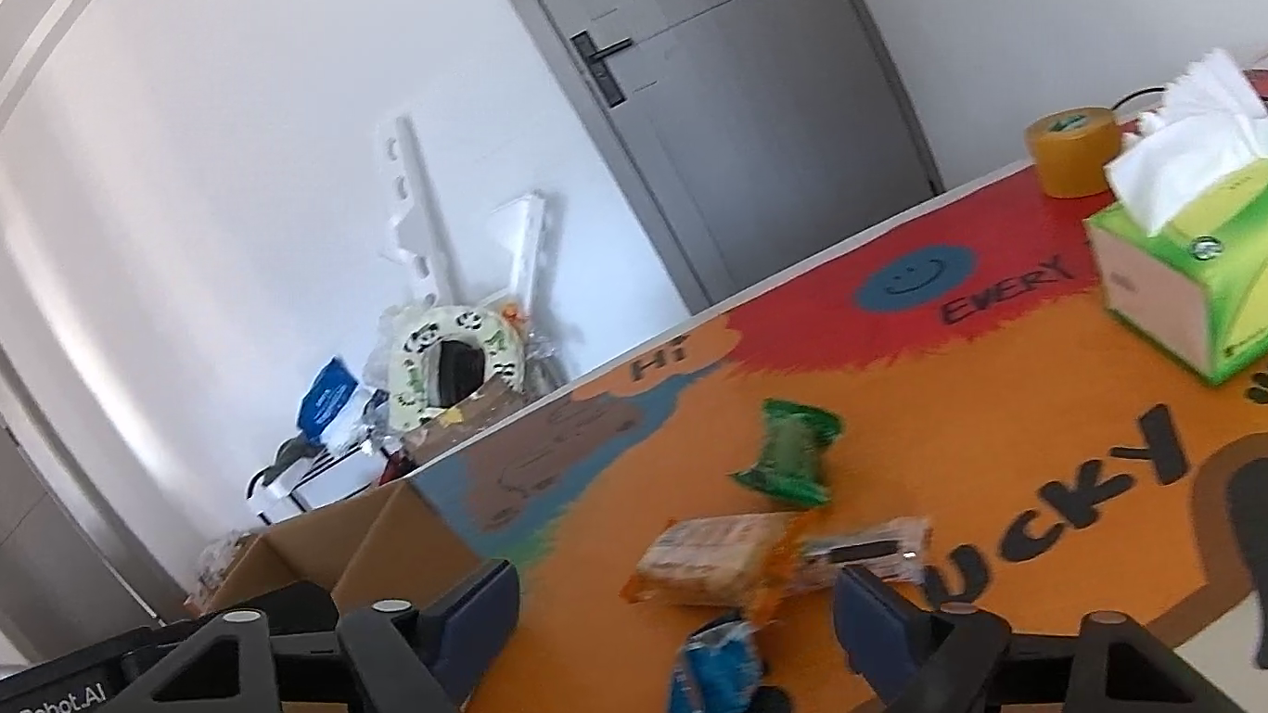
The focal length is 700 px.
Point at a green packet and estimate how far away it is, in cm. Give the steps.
Pixel: (787, 471)
Opposite edges: (776, 498), (809, 406)
Span in the image = √((809 − 776)² + (498 − 406)²) = 98 px
Actual span ≈ 4.9 cm
Depth = focal length × actual span / span in the image = 700 × 4.9 / 98 = 35.0 cm
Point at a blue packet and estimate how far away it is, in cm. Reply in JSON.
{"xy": [715, 677], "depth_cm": 23.9}
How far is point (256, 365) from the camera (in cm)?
204.1
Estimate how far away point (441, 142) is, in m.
1.77
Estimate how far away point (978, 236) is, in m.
0.47
